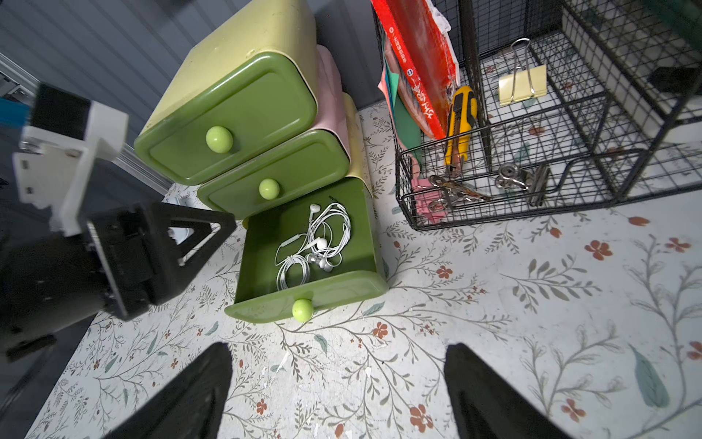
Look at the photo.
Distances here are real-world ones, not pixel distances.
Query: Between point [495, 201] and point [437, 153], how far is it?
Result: 12.9 centimeters
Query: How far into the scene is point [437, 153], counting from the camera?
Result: 35.9 centimeters
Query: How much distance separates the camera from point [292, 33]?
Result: 23.2 centimeters
